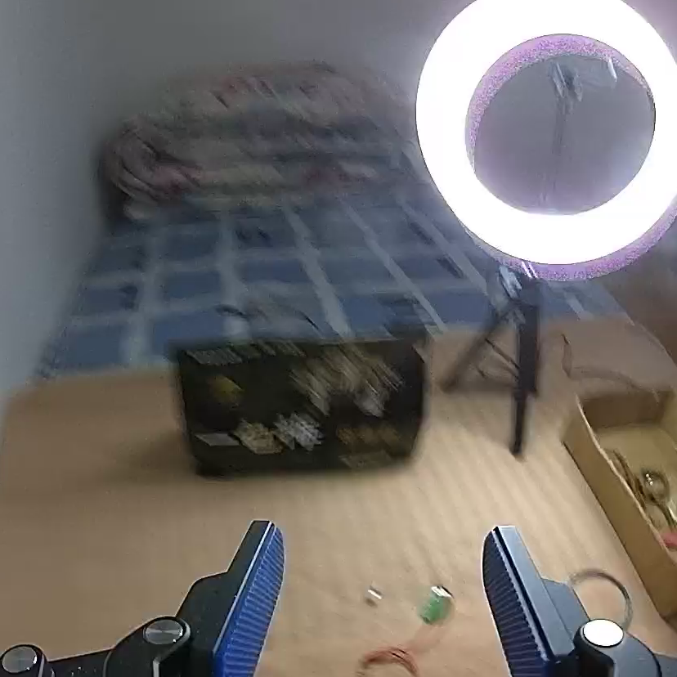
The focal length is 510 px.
What's the camera depth reading for the black bag in millimeters?
462mm.

Need to know how long the black bag is before moving on. Answer in millimeters.
231mm.

